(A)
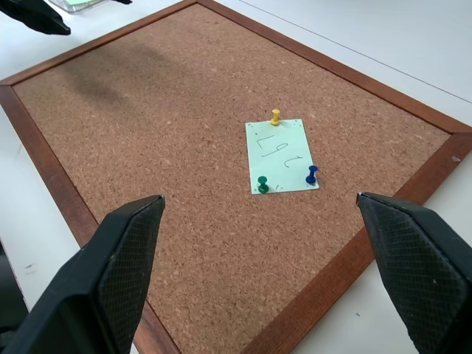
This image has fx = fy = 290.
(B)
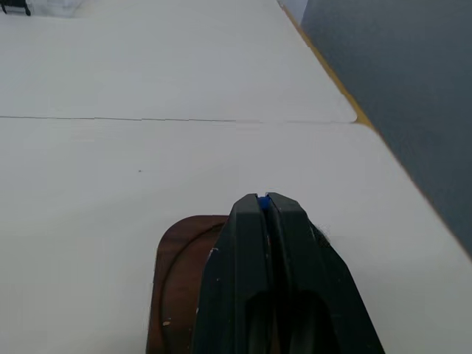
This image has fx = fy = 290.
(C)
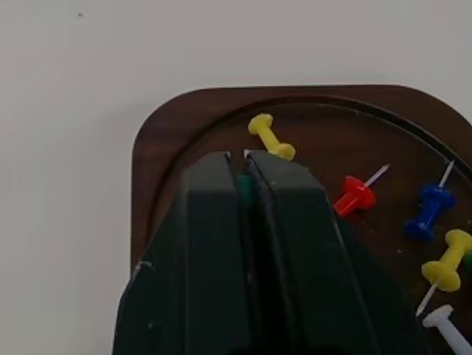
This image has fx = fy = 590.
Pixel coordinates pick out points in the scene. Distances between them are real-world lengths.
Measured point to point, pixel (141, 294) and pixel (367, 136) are 130mm apart.
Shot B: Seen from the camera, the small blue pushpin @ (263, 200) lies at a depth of 88mm.
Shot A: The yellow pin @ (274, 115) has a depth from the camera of 254mm.
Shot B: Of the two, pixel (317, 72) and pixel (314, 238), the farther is pixel (317, 72).
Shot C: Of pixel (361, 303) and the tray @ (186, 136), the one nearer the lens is pixel (361, 303).
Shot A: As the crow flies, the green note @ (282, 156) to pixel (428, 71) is 201mm.
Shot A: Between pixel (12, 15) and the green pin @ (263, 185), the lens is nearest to the green pin @ (263, 185).
